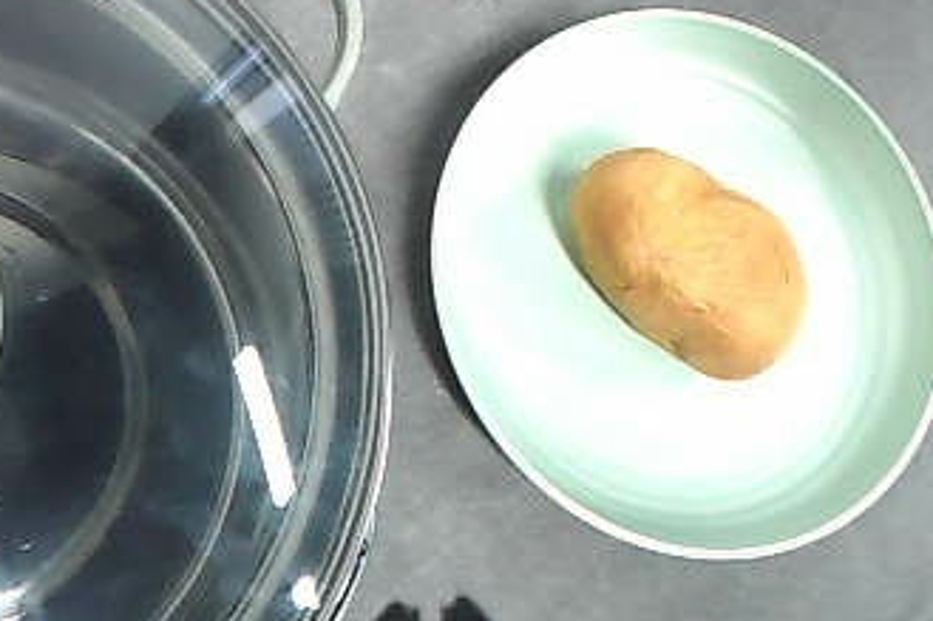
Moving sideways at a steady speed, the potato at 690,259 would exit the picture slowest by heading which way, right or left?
left
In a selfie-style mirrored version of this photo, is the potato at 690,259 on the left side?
yes
